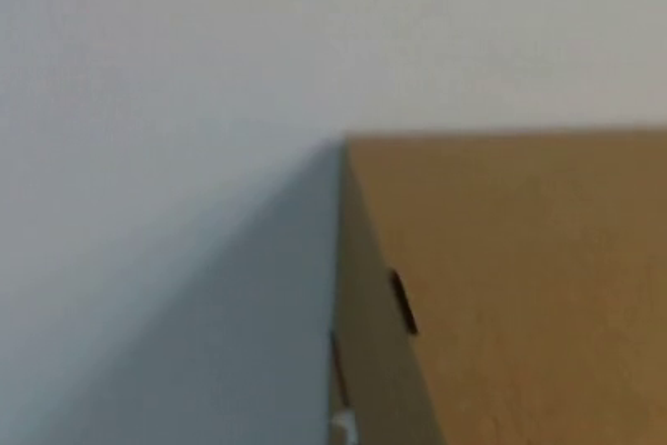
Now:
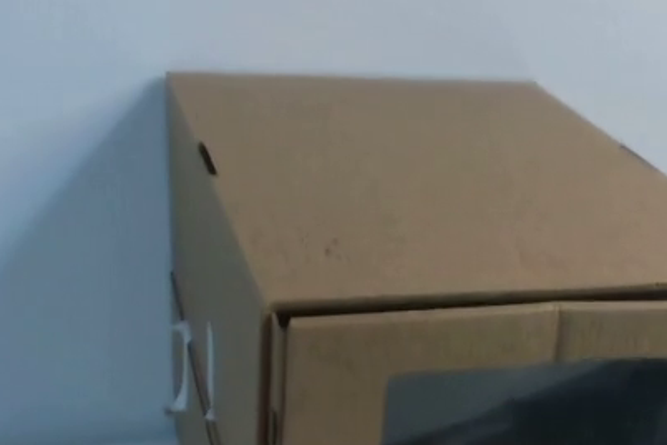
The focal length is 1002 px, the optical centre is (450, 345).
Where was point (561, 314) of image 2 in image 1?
out of view
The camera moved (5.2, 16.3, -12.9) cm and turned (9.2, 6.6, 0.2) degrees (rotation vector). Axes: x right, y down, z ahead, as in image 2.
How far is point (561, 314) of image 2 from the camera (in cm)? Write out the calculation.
Same point in image 1: out of view, so can't triangulate
Depth by eye: about 44.3 cm
